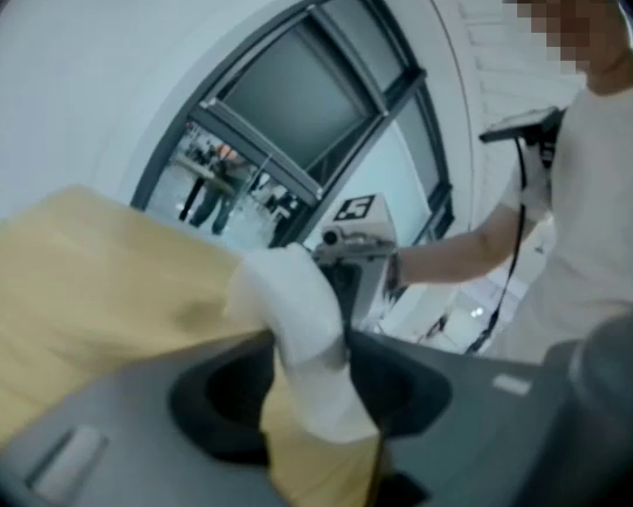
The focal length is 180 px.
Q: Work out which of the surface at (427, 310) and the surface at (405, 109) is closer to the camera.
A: The surface at (405, 109) is the nearer one.
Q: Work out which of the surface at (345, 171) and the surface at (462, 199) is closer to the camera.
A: The surface at (345, 171) is the nearer one.
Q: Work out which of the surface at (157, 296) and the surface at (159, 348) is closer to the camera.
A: The surface at (159, 348) is the nearer one.
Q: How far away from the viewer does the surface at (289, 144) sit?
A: Roughly 110.1 cm.
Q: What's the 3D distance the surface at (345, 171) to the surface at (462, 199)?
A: It's about 246.9 cm.
